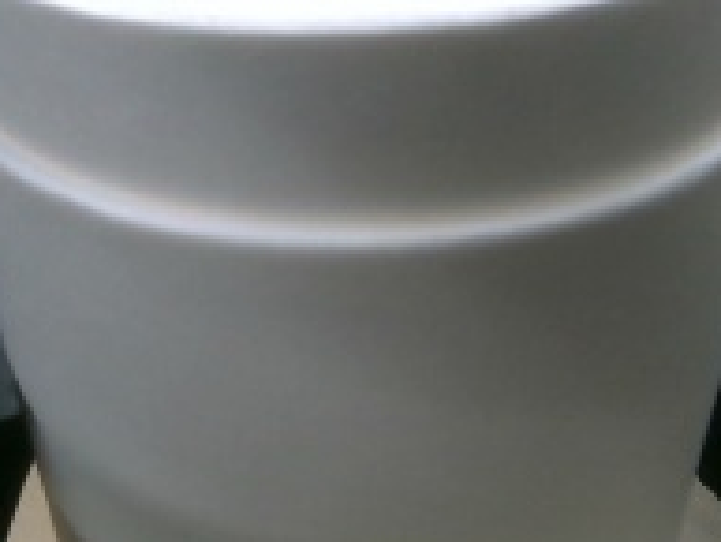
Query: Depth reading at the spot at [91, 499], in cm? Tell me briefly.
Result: It's roughly 6.6 cm from the lens.
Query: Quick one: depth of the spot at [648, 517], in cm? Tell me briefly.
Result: Around 7.3 cm.
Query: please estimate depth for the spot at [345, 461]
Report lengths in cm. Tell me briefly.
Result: 5.6 cm.
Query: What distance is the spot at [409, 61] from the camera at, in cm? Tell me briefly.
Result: Roughly 4.0 cm from the viewpoint.
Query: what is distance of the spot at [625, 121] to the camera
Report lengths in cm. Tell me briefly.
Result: 4.6 cm from the camera.
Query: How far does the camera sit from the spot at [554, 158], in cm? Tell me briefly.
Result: 4.6 cm or so.
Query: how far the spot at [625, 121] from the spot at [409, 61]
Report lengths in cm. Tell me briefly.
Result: Approximately 1.4 cm.
